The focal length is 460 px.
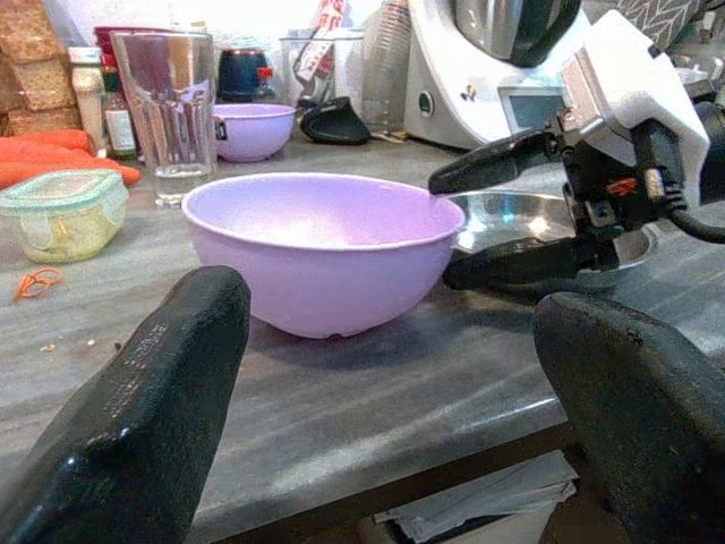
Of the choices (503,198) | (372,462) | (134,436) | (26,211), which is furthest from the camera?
(503,198)

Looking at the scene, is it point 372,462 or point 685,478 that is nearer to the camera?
point 685,478

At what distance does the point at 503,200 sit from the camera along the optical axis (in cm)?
37.2

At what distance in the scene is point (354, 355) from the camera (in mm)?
227

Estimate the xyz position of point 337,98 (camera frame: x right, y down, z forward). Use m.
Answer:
(-0.044, -0.271, 0.711)

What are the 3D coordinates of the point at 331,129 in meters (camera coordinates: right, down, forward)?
(-0.054, -0.222, 0.715)

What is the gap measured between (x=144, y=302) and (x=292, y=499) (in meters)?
0.16

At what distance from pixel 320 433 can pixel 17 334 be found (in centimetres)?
17.6

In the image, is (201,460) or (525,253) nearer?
(201,460)

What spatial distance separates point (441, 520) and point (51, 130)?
74.8 cm

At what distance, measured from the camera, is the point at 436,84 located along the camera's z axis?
622 millimetres

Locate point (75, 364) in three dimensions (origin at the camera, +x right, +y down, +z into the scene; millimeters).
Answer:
(-139, 44, 217)

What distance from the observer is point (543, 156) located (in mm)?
256

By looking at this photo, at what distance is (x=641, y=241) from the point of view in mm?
292

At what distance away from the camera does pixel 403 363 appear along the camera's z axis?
0.22 metres

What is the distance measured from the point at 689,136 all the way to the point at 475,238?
17.9cm

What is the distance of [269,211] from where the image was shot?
278 millimetres

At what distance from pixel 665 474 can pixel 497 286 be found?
0.737 ft

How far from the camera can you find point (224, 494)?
0.16 m

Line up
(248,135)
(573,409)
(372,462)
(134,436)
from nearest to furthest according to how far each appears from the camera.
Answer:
(134,436)
(573,409)
(372,462)
(248,135)

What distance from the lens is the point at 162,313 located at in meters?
0.07

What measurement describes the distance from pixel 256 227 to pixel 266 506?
0.16 m

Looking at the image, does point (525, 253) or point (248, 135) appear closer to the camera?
point (525, 253)
